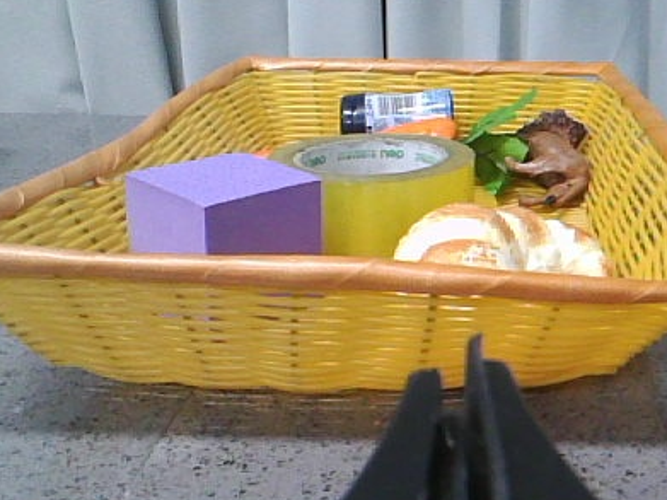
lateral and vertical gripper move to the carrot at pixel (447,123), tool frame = left: 4 mm, down: 72 mm
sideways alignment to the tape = left: 34 mm
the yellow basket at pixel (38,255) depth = 270 mm
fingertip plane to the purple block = 208 mm
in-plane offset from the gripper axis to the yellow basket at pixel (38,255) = left: 134 mm, down: 40 mm
